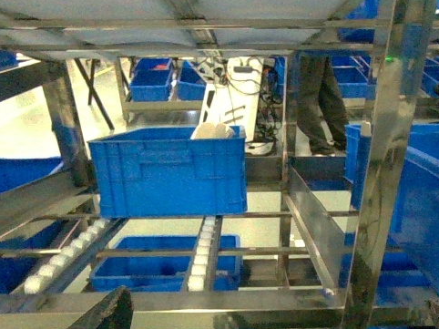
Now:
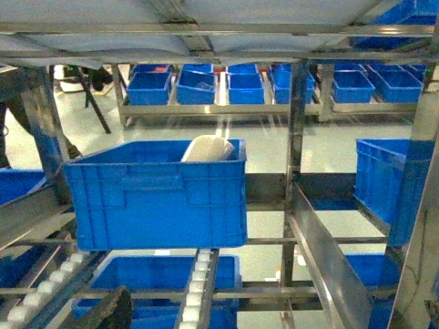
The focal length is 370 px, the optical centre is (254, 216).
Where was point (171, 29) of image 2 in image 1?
[184, 24]
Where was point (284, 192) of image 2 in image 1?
[281, 174]
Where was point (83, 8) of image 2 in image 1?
[118, 7]
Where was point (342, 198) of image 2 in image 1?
[334, 179]
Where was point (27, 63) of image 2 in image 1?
[50, 56]
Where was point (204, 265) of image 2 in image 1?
[210, 228]
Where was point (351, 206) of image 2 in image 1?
[341, 186]
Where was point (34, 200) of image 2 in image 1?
[53, 182]
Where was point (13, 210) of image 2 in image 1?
[38, 188]
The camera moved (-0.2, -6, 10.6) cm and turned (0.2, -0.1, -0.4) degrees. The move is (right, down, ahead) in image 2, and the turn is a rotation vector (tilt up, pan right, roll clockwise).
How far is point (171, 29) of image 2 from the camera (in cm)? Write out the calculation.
Same point in image 1: (184, 24)
Lens distortion: small
Corrected for the turn = (184, 24) rotated by (-0.2, 0.1, 0.4) degrees = (186, 25)
Shift in x = 186 - 171 = 15 px
Pixels from centre = 186 - 254 = -68 px
Depth = (focal length × move right - pixels from centre × move ahead) / shift = (370 × (-0.2) - (-68) × 10.6) / 15 = (-74 - (-720.8)) / 15 = 646.8 / 15 = 43.1 cm
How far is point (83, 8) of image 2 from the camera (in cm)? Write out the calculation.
Same point in image 1: (118, 7)
Lens distortion: small
Corrected for the turn = (118, 7) rotated by (-0.2, 0.1, 0.4) degrees = (120, 8)
Shift in x = 120 - 83 = 37 px
Pixels from centre = 120 - 254 = -134 px
Depth = (focal length × move right - pixels from centre × move ahead) / shift = (370 × (-0.2) - (-134) × 10.6) / 37 = (-74 - (-1420.4)) / 37 = 1346.4 / 37 = 36.4 cm
